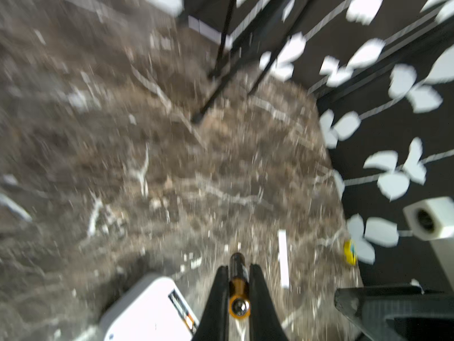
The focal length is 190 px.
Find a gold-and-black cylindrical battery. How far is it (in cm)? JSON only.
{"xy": [238, 304], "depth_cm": 7.6}
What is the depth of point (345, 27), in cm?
51.6
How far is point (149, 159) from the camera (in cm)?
28.5
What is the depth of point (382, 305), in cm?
14.0
